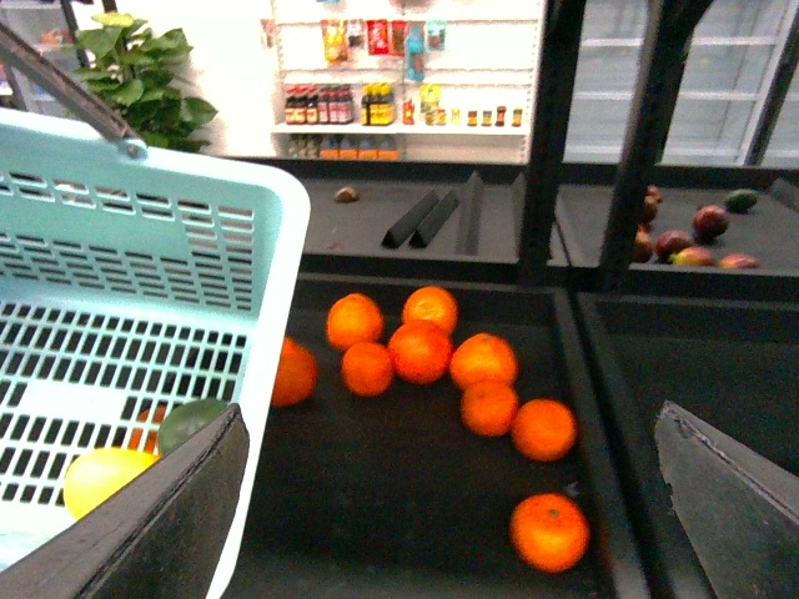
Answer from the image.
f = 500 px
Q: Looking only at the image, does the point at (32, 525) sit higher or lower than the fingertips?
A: Lower.
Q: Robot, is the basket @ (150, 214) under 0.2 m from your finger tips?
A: Nope.
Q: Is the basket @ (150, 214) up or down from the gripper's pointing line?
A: Down.
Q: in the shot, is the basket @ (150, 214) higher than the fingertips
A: Yep.
